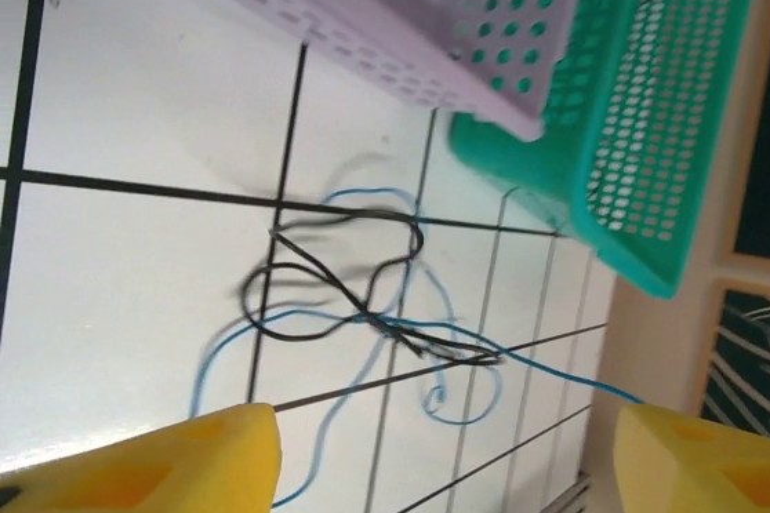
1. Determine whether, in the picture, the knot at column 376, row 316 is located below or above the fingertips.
above
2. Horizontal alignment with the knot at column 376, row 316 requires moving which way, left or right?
left
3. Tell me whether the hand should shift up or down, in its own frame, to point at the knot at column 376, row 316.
down
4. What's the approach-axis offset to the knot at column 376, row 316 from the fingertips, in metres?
0.189
